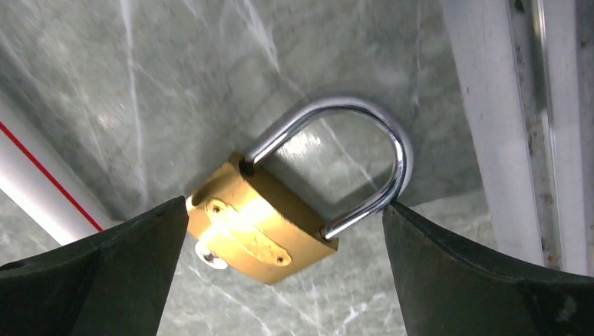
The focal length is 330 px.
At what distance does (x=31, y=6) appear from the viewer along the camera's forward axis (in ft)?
0.419

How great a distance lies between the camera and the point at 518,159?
0.134m

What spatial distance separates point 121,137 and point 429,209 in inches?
5.80

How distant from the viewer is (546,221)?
15.2 centimetres

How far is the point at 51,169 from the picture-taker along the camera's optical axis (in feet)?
0.513

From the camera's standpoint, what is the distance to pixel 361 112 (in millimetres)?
128

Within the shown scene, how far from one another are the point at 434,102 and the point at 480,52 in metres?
0.021

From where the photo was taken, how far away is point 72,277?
74 mm

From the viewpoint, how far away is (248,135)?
144 millimetres

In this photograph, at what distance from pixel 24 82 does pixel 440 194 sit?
19.3 centimetres

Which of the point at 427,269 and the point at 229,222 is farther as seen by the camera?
the point at 229,222

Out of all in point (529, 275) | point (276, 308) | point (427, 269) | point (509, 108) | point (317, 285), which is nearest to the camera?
point (529, 275)

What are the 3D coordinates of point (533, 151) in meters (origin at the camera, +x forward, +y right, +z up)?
(0.135, 0.097, 0.007)

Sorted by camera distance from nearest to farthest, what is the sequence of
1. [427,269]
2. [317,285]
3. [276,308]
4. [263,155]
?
[427,269] < [263,155] < [317,285] < [276,308]

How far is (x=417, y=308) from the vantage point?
105mm

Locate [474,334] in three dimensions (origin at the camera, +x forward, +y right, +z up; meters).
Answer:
(0.072, 0.038, -0.036)

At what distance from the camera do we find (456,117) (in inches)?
4.82

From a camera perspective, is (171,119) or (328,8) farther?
(171,119)

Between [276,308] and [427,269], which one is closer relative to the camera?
[427,269]

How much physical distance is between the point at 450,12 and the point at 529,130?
0.062m

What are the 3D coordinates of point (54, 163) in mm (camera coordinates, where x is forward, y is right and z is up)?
(160, -118, 2)

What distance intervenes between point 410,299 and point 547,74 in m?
0.095

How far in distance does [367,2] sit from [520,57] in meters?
0.059
